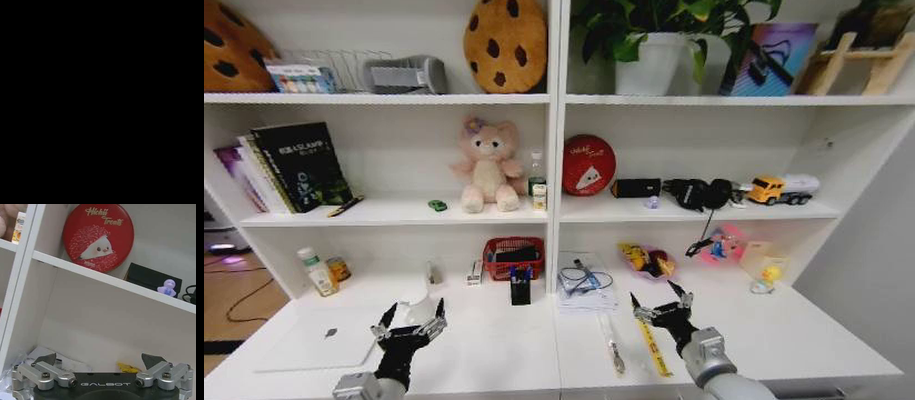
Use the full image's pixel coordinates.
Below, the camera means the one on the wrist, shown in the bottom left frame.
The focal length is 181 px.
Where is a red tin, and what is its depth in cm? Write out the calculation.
Location: (98, 237)
Opposite edges: (62, 238), (134, 238)
Size in pixels = 134 - 62 = 72 px
Actual size ≈ 21.7 cm
Distance from the camera = focal length * actual size / size in pixels = 181 * 21.7 / 72 = 54.6 cm
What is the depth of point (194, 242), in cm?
59.6
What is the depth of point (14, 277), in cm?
42.0
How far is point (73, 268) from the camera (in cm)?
40.8
